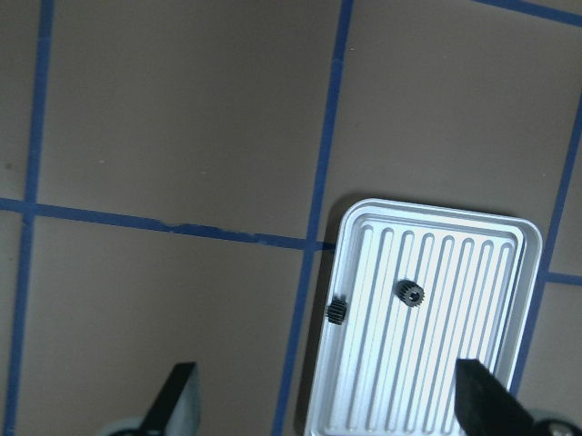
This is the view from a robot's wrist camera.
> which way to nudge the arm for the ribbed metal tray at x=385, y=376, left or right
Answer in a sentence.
Measured against the claw, the ribbed metal tray at x=385, y=376 lies right.
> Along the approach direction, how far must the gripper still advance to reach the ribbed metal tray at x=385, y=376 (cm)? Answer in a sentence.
For the fingertips to be even with the ribbed metal tray at x=385, y=376, the arm must advance 24.1 centimetres.
